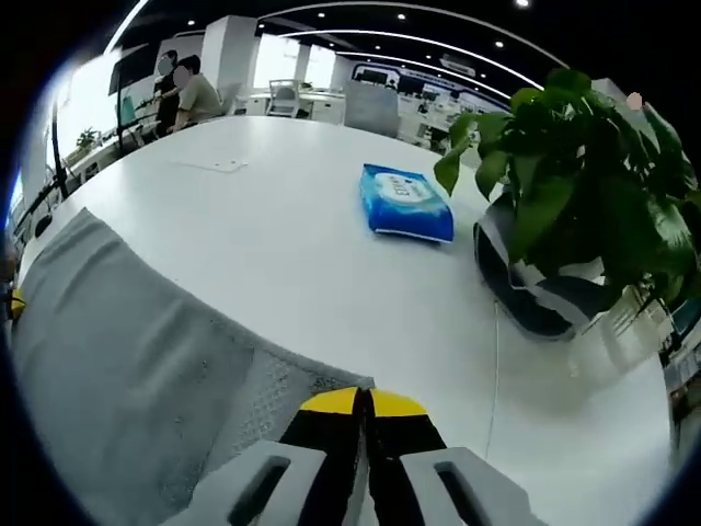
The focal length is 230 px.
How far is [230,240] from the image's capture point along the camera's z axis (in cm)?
21.4

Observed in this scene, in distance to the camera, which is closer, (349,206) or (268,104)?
(349,206)

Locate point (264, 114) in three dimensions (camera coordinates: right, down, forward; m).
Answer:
(-1.223, -2.132, 2.220)

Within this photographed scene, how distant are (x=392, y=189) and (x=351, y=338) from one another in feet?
0.70

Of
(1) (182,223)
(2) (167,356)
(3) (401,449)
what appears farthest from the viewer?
(1) (182,223)

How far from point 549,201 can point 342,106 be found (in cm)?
268.1

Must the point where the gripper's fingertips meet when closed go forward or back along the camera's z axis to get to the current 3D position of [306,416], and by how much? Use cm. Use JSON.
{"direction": "back", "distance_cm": 5.3}

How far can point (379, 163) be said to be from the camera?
46.8cm

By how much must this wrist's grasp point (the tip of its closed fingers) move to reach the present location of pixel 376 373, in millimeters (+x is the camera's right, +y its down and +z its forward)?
(0, 9, 22)

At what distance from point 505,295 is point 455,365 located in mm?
112

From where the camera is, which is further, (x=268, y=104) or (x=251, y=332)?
(x=268, y=104)

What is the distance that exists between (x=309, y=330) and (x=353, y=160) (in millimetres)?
412

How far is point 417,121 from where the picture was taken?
213.0 centimetres

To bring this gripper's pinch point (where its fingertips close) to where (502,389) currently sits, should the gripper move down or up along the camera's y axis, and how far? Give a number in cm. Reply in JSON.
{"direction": "down", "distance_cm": 3.6}

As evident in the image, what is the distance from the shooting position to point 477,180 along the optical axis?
203 mm

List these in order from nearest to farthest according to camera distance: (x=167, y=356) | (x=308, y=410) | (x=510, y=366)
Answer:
(x=308, y=410)
(x=167, y=356)
(x=510, y=366)

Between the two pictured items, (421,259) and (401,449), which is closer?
(401,449)

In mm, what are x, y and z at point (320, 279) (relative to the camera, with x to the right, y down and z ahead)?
(-34, 0, 201)

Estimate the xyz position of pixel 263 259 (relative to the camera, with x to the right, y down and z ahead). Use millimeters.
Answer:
(-91, -20, 204)

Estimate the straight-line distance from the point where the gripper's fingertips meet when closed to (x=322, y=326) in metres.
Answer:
0.06

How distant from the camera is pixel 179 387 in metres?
0.11

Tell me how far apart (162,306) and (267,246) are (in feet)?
0.40

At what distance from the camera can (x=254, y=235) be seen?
8.93 inches

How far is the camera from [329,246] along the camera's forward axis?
23.5 cm

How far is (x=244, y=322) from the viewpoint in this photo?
0.513 feet

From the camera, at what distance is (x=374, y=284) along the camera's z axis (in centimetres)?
20.9

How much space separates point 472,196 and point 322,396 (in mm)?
508
